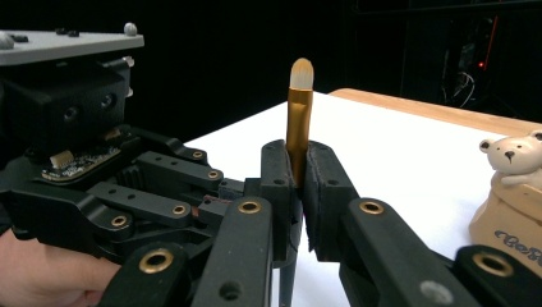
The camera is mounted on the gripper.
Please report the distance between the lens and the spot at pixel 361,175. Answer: 338 mm
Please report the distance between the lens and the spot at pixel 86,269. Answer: 127 mm
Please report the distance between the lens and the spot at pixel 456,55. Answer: 1585 mm
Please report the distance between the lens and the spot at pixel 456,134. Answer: 378 mm
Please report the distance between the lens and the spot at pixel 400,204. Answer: 285 mm
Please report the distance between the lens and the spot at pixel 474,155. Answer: 332 mm
